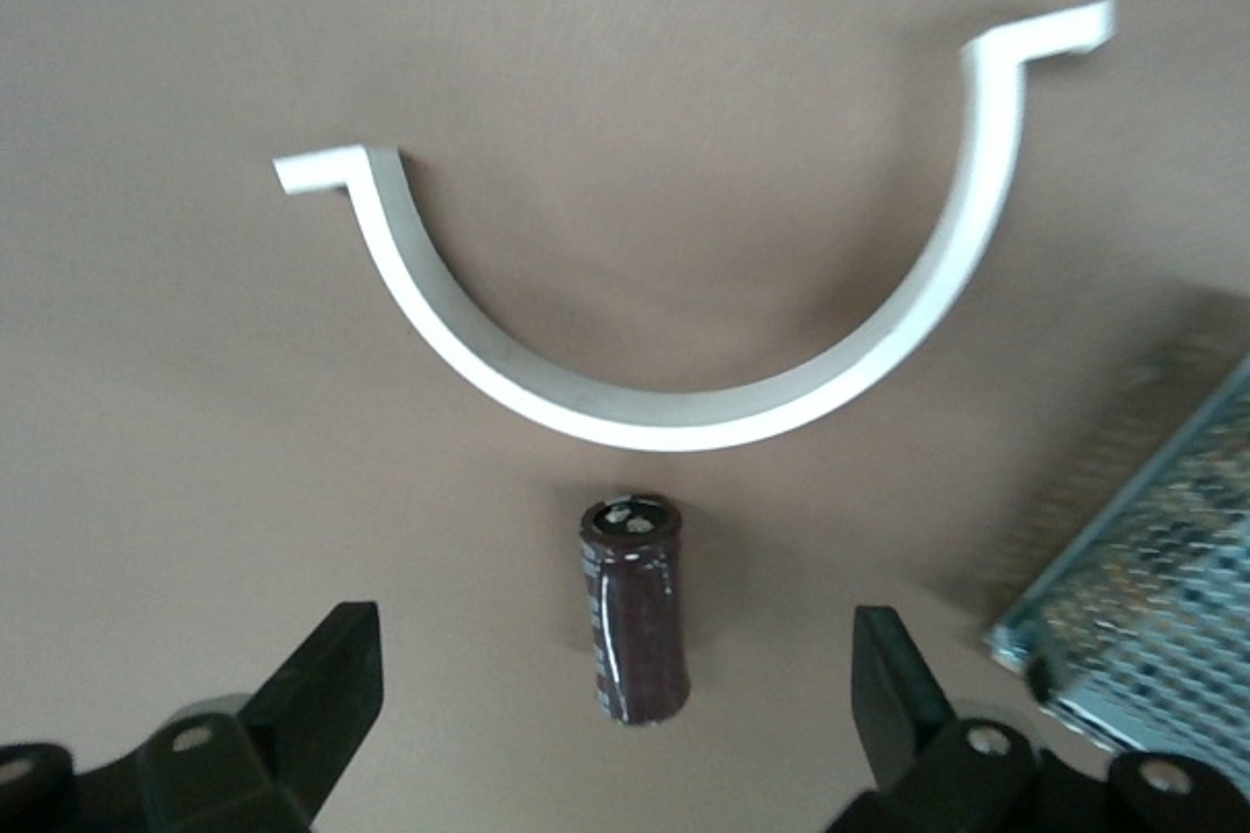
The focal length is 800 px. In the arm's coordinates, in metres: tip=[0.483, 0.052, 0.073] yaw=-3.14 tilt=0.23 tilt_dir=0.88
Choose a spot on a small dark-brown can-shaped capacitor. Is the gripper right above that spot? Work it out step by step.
Small dark-brown can-shaped capacitor: at (630, 532)
Where the gripper would land: (671, 486)
Offset right in the image ≈ -0.010 m
Offset up in the image ≈ -0.008 m
Image right, in the arm's axes = (cos(yaw), sin(yaw)) = (cos(-3.14), sin(-3.14)) = (-1.000, -0.002)
Image up, in the arm's axes = (-sin(yaw), cos(yaw)) = (0.002, -1.000)
Move = offset right × image right + offset up × image up = -0.010 × (-1.000, -0.002) + (-0.008) × (0.002, -1.000) = (0.010, 0.008) m
New position = tip + move = (0.483, 0.052) + (0.010, 0.008) = (0.493, 0.060) m
Length of the move = √(0.010² + 0.008²) = 0.013 m
Lined up (within 0.02 m)? 0.013 < 0.02, so yes
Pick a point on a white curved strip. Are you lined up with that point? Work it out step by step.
White curved strip: at (566, 401)
Where the gripper would land: (671, 486)
Offset right in the image ≈ -0.024 m
Offset up in the image ≈ 0.034 m
Image right, in the arm's axes = (cos(yaw), sin(yaw)) = (cos(-3.14), sin(-3.14)) = (-1.000, -0.002)
Image up, in the arm's axes = (-sin(yaw), cos(yaw)) = (0.002, -1.000)
Move = offset right × image right + offset up × image up = -0.024 × (-1.000, -0.002) + 0.034 × (0.002, -1.000) = (0.024, -0.034) m
New position = tip + move = (0.483, 0.052) + (0.024, -0.034) = (0.507, 0.018) m
Length of the move = √(0.024² + (-0.034)²) = 0.042 m
Lined up (within 0.02 m)? 0.042 ≥ 0.02, so no
